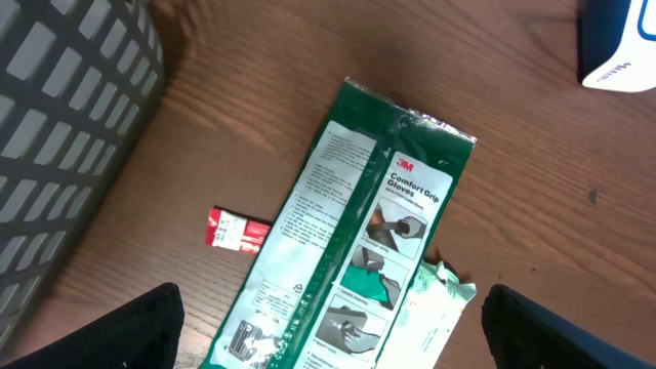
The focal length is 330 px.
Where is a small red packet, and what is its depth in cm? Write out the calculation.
Position in the image: (236, 232)
Edge pixels: (231, 249), (241, 214)
Apparent size = √((241 - 231)² + (249 - 214)²) = 36 px
Physical size ≈ 3.4 cm
Depth = focal length · physical size / apparent size = 330 · 3.4 / 36 = 31.2 cm
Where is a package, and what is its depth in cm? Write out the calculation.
Position in the image: (350, 236)
Edge pixels: (274, 222), (410, 285)
Apparent size = √((410 - 274)² + (285 - 222)²) = 150 px
Physical size ≈ 13.1 cm
Depth = focal length · physical size / apparent size = 330 · 13.1 / 150 = 28.8 cm
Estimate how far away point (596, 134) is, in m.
0.370
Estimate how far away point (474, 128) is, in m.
0.353
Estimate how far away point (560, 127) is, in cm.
36.5
